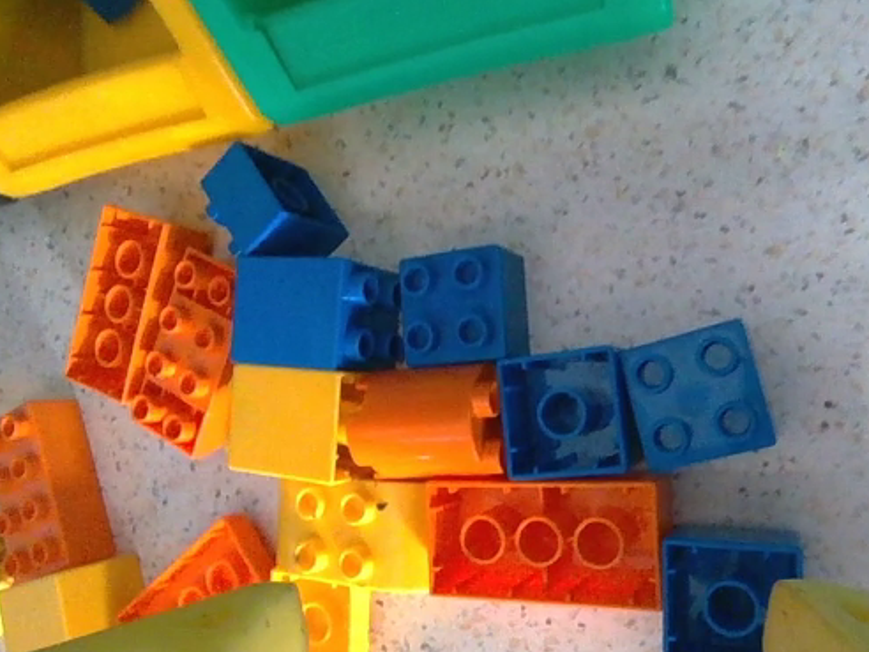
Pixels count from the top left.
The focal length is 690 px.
Q: Can you tell me whether the blue brick located at (700, 407) or the orange lego located at (52, 522) is farther from the gripper's fingertips?
A: the orange lego
Q: The stowed yellow block located at (48, 610) is the goal: which vertical direction on screen gets the blue brick located at (700, 407) there?
A: down
Q: Seen from the wrist camera, is moving the stowed yellow block located at (48, 610) toward the blue brick located at (700, 407) a move to the right or to the left?
A: right
Q: Would the fingertips overshoot the level of the stowed yellow block located at (48, 610) were the gripper moved 2 inches forward along its axis? Reply YES or NO.
A: NO
